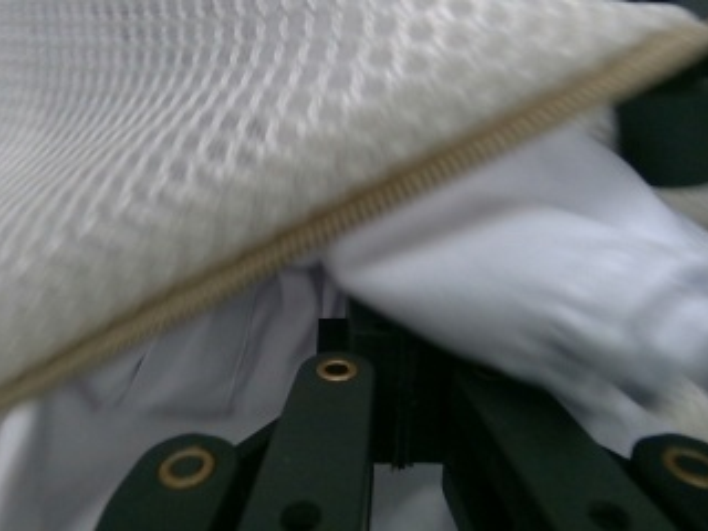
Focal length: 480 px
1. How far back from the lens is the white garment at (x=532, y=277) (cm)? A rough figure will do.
That's 7 cm.
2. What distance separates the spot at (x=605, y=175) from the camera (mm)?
Estimated at 73 mm.
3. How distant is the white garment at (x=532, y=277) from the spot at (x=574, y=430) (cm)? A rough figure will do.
Roughly 2 cm.
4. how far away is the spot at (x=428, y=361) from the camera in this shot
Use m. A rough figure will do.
I'd say 0.08 m.
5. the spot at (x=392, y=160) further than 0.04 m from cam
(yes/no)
yes
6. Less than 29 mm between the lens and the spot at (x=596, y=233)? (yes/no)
no
